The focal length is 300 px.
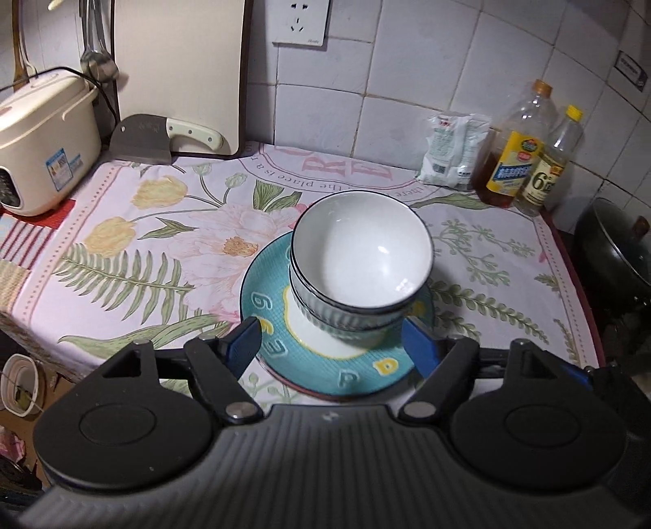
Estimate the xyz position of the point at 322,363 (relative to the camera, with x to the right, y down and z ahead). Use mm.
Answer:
(-6, 107, 278)

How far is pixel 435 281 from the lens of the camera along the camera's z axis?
0.39 m

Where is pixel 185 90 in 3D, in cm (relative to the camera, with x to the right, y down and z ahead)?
(-24.0, -27.1, 42.0)

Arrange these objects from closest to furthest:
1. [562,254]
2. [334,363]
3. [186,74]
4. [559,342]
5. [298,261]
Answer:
[298,261], [334,363], [559,342], [186,74], [562,254]

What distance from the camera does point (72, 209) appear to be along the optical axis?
1.266 ft

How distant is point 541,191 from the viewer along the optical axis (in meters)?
0.48

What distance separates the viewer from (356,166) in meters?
0.54

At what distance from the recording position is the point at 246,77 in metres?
0.42

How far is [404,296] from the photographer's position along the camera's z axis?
222 millimetres

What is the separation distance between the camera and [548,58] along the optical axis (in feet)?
1.10

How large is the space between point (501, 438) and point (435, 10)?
1.669 feet

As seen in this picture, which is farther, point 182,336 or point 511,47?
point 511,47

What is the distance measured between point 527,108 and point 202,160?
57.6 centimetres

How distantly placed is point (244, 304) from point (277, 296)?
45 mm

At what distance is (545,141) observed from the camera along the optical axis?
0.43m

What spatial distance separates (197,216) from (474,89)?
494 millimetres

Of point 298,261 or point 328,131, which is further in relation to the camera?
point 328,131

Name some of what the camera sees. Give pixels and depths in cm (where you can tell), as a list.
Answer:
- black wok (614, 252)
- white packet (452, 151): 47.4 cm
- rice cooker (45, 138)
- floral cloth (143, 244): 36.7 cm
- teal plate (273, 326): 29.4 cm
